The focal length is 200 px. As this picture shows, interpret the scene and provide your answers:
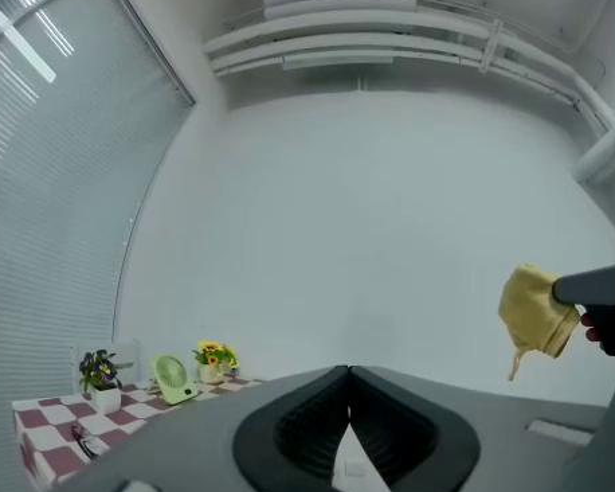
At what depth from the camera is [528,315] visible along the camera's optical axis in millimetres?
120

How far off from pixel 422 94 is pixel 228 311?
1892mm

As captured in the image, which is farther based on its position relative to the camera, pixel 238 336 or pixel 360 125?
pixel 360 125

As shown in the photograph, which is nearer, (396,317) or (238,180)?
(396,317)

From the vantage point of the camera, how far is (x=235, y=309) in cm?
86.6

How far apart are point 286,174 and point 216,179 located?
0.462 m

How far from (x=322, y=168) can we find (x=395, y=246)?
22.55 inches

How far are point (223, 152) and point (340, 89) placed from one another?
992 mm

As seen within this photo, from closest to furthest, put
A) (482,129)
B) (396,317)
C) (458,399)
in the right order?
(458,399) → (396,317) → (482,129)

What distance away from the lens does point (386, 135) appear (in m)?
1.085

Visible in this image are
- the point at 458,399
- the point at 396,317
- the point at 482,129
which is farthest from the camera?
the point at 482,129

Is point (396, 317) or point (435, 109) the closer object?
point (396, 317)

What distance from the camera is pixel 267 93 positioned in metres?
1.575

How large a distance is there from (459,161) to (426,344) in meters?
0.994

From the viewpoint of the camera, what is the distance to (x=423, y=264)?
751 millimetres

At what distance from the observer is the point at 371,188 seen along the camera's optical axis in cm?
95.3

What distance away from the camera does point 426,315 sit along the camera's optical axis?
0.672 metres

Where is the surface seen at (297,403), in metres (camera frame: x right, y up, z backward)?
(-0.006, -0.057, -0.062)

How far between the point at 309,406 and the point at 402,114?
1549 millimetres

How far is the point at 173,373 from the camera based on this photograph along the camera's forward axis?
0.506 meters

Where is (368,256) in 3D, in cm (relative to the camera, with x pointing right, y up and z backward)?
(25.6, -4.0, -82.5)

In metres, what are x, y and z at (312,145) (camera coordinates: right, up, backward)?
(0.014, 0.593, -1.162)

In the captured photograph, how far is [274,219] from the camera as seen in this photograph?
1006mm
